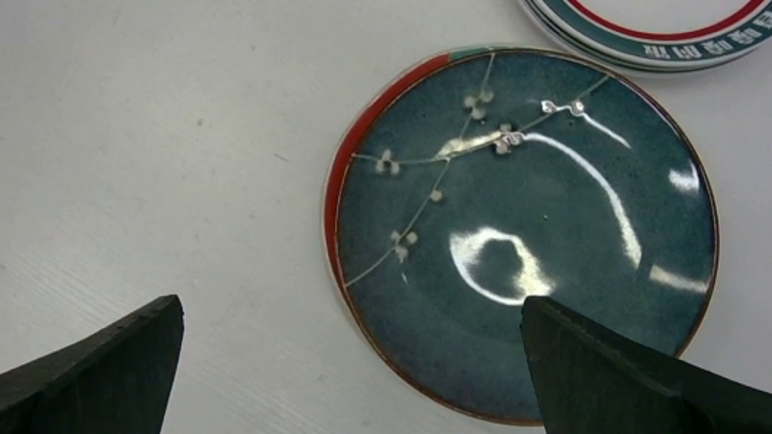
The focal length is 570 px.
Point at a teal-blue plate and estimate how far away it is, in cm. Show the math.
Position in the image: (505, 174)
Endpoints: (348, 305), (688, 142)
Apparent size = √((688 − 348)² + (305 − 142)²) = 377 px
Physical size ≈ 21.5 cm
Distance from the camera = focal length × physical size ÷ apparent size = 570 × 21.5 ÷ 377 = 32.5 cm
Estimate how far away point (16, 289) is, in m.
0.38
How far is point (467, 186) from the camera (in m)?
0.34
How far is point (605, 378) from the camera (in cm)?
10.0
